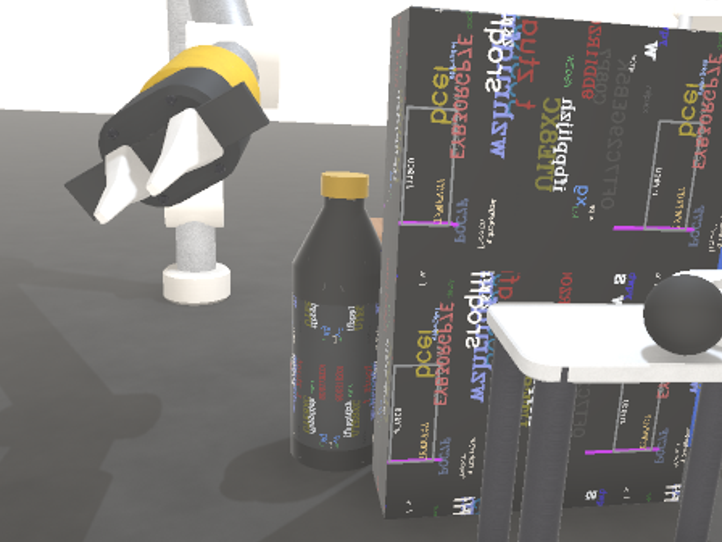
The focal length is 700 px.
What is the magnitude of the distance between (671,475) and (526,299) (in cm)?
15.8

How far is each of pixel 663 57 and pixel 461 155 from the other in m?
0.119

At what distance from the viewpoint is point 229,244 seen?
1.113 metres

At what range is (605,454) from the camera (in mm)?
416

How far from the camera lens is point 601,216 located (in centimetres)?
37.7

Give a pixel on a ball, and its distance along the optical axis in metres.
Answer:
(685, 315), 0.253 metres

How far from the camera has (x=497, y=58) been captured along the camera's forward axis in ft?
1.150

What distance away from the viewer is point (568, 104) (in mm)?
360

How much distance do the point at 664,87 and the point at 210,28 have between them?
0.298m

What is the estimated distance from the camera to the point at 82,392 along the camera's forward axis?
574 millimetres

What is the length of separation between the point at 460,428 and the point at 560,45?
0.706 ft

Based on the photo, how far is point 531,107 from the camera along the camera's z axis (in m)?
0.358

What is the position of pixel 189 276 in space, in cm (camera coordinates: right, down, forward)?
(-18.6, 0.7, 79.4)

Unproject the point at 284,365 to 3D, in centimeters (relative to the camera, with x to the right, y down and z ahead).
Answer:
(-6.7, 8.5, 63.9)

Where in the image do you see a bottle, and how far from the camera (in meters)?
(336, 331), 0.439 meters

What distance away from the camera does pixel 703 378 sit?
26.2 centimetres

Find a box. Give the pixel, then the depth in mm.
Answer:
[540,216], 374 mm
